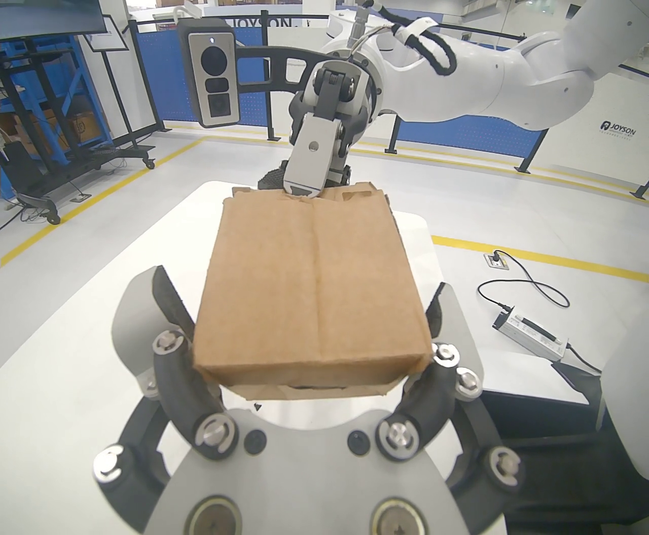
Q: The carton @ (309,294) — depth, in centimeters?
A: ~9.3cm
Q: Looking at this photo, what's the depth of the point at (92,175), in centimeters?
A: ~209.6cm
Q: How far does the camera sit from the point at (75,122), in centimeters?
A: ~210.3cm
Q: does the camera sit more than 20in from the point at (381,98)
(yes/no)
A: No
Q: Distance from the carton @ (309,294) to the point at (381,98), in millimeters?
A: ~223mm
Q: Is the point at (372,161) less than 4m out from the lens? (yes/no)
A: Yes
